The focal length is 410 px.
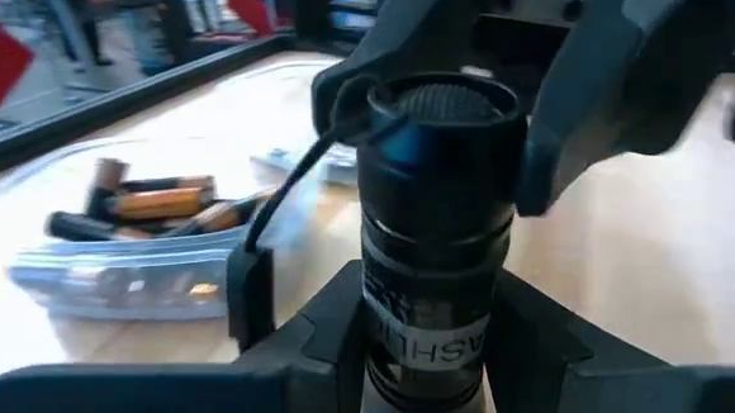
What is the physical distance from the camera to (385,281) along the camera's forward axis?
72mm

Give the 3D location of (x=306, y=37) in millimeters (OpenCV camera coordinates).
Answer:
(-29, -82, 199)

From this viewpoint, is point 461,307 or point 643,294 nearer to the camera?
point 461,307

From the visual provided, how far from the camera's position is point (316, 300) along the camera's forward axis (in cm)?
8.0

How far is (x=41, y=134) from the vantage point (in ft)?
1.32

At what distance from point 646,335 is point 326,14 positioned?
20.7cm

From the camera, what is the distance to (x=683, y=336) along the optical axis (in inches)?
6.89

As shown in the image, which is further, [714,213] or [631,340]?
[714,213]

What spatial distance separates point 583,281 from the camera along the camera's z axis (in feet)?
0.69

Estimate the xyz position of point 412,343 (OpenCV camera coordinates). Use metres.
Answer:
(0.008, 0.025, 0.074)

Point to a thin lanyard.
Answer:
(268, 210)

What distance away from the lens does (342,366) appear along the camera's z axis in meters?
0.07

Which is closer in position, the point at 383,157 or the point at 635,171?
the point at 383,157

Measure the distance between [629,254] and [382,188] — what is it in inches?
8.69

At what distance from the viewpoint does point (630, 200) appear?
0.27m

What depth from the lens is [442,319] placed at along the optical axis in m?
0.07
